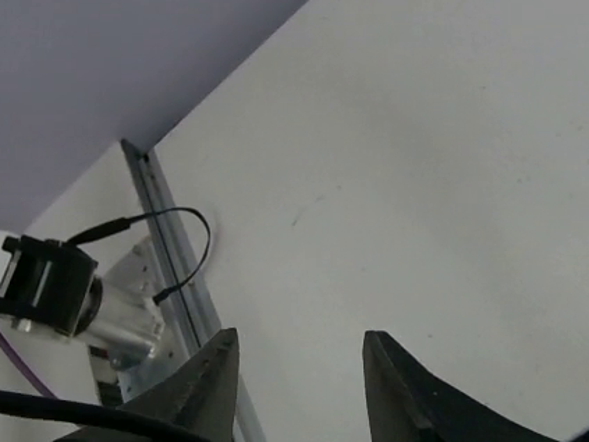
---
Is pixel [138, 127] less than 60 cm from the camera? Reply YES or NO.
NO
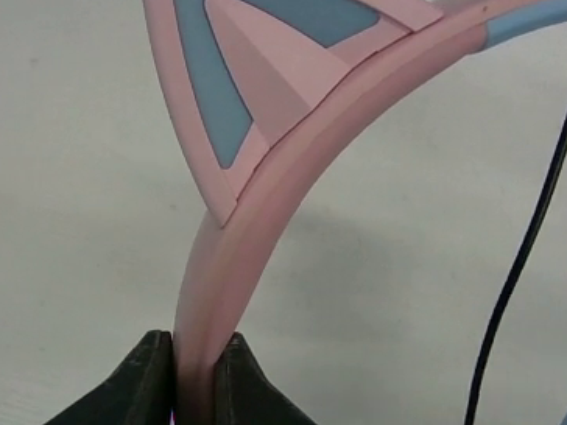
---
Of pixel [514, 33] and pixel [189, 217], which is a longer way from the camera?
pixel [189, 217]
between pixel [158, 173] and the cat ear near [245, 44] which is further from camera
pixel [158, 173]
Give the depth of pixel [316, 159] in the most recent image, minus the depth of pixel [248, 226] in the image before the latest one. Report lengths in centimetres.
-45.1
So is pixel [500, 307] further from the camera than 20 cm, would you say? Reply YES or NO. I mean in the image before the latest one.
YES
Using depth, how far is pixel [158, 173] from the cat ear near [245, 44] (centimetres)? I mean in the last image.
27.6
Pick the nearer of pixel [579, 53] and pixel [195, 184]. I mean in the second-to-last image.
pixel [579, 53]
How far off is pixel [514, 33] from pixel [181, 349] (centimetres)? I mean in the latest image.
8.5
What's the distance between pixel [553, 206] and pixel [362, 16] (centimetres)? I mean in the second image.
35.0
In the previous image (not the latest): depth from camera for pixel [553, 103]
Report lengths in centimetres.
43.5
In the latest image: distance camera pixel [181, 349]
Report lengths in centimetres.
12.0
